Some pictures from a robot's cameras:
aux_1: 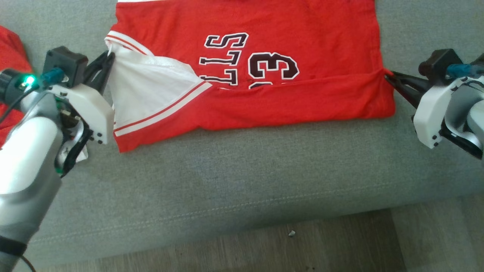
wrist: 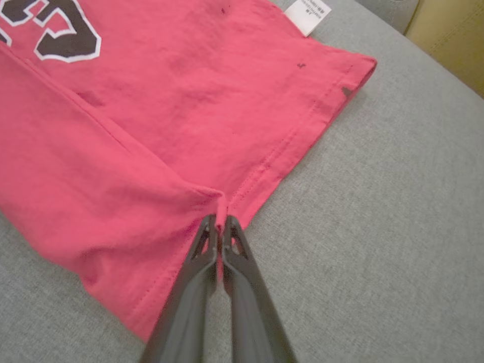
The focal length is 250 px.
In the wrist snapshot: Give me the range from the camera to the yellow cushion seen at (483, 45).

About 0.36 m from the camera.

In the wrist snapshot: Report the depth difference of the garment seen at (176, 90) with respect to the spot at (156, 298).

0.05 m.

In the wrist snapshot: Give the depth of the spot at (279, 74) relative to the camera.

About 0.19 m.

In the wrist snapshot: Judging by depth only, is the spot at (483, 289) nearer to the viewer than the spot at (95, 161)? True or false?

false

